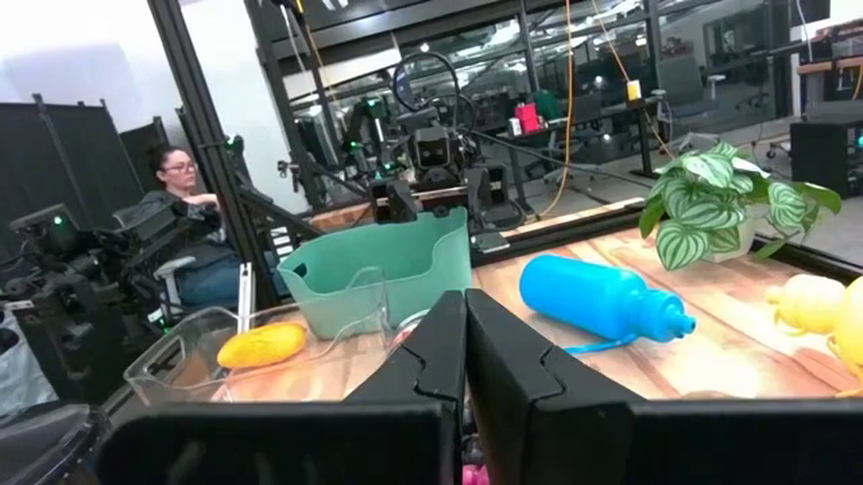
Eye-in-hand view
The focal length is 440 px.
1. How far left/right must the TCP travel to sit in line with the blue bottle?
6.2 inches to the right
